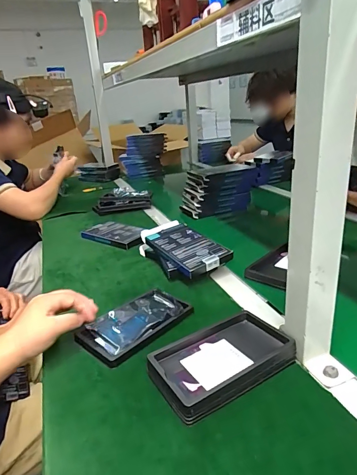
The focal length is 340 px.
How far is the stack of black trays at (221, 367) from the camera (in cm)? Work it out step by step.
Edges: (169, 405), (289, 337)
True size ≈ 16.5 cm
Size in pixels = √((289 − 169)² + (405 − 337)²) = 138 px
Distance = focal length × true size ÷ size in pixels = 340 × 16.5 ÷ 138 = 40.7 cm
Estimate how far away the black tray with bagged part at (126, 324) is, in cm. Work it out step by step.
Edges: (90, 353), (176, 298)
True size ≈ 15.0 cm
Size in pixels = √((176 − 90)² + (353 − 298)²) = 102 px
Distance = focal length × true size ÷ size in pixels = 340 × 15.0 ÷ 102 = 50.0 cm
